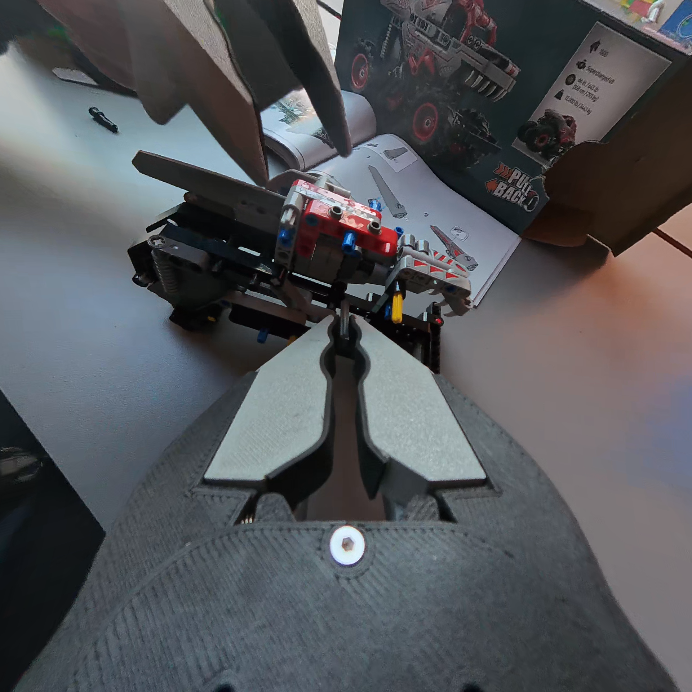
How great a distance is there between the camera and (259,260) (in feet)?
0.434

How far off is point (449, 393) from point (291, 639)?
6.7 centimetres

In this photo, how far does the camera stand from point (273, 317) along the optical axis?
15.2 centimetres

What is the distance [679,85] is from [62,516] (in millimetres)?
473

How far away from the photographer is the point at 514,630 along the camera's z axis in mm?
41

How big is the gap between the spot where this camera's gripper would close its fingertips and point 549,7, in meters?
0.263

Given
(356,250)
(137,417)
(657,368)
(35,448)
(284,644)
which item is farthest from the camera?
(657,368)

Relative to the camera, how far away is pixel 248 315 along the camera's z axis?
15.4 centimetres

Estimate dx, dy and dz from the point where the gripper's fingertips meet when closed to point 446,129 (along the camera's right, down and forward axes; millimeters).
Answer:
(97, -194, 126)

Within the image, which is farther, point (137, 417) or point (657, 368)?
point (657, 368)

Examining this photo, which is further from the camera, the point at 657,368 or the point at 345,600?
the point at 657,368

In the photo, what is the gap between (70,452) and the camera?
0.440ft

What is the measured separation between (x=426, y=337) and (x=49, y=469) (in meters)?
0.241

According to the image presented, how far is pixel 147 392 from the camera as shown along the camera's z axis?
153 millimetres

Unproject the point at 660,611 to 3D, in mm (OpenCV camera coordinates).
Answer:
(173, 146, 160)

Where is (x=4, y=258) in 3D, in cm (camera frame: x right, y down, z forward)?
(-19.8, -5.1, 16.8)

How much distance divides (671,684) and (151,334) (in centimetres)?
21.0

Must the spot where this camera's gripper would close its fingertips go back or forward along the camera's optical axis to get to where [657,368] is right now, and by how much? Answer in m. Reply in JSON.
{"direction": "forward", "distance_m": 0.100}

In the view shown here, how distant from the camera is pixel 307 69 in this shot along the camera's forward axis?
135 millimetres

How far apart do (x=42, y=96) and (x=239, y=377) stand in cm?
29.5

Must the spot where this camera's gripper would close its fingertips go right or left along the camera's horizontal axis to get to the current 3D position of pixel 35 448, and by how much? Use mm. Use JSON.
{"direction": "left", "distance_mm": 197}

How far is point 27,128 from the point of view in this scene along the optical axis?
0.217 m

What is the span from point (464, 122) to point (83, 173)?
0.315m

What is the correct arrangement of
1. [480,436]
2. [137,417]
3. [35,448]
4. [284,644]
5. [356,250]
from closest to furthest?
[284,644] < [480,436] < [356,250] < [137,417] < [35,448]

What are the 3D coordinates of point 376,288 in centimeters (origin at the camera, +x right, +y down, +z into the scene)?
(2.3, -4.4, 22.0)

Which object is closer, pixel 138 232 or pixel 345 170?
pixel 138 232

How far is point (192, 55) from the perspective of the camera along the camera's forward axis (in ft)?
0.316
